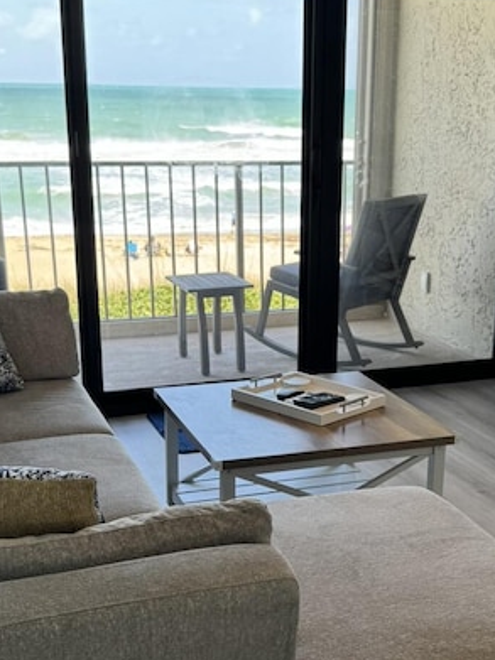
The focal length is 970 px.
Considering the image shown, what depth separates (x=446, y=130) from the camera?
16.3ft

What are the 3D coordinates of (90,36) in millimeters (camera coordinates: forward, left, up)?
(4282, 661, 1239)

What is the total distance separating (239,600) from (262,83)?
349 cm

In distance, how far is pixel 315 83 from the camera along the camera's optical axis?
461 cm

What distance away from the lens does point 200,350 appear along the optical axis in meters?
4.88

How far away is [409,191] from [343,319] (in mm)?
724

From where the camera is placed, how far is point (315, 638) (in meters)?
1.80

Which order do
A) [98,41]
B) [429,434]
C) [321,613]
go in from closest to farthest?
1. [321,613]
2. [429,434]
3. [98,41]

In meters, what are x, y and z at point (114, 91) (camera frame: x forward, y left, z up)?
(4.39, 0.58, 1.03)

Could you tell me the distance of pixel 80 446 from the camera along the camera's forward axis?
9.57 feet

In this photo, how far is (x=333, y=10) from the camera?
455 centimetres

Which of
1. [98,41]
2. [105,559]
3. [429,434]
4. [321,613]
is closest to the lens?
[105,559]

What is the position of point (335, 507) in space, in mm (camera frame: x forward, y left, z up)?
(2408, -221, -446)

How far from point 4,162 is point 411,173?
1965mm

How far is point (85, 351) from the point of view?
4523 millimetres

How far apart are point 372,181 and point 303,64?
656 millimetres

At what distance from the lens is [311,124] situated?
4633 mm

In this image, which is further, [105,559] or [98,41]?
[98,41]

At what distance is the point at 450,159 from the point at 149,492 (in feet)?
10.00

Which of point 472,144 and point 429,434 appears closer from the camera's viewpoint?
point 429,434

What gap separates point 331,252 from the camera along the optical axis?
4802 mm

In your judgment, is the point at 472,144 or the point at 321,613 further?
the point at 472,144

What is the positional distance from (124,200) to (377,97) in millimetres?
1312
